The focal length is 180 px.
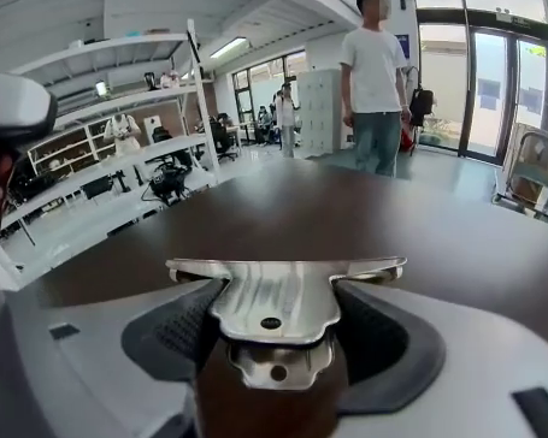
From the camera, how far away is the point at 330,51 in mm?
2756

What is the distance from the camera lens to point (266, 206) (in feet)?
1.053

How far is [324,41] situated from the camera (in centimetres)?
268.8

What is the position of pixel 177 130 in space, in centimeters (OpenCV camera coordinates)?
(-333.4, -293.3, 530.6)

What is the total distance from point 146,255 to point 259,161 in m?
3.756

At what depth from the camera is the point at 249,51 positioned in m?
3.798

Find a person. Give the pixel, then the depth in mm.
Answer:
(373, 80), 919 mm

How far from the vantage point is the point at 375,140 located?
1.183 metres

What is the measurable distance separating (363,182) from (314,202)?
12.4 centimetres

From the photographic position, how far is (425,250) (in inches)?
7.73

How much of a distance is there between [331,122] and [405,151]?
157.5 cm

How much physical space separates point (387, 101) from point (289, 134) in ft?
7.442

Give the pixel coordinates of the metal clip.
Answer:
(275, 301)

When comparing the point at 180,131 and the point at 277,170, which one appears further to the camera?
the point at 180,131

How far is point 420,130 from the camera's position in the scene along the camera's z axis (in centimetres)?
259.3

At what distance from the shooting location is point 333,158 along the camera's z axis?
329.0 centimetres

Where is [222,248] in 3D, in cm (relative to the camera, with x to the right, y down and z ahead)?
(-7.2, 4.2, 25.2)

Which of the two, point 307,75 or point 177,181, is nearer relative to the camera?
point 177,181

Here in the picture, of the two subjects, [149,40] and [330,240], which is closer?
[330,240]
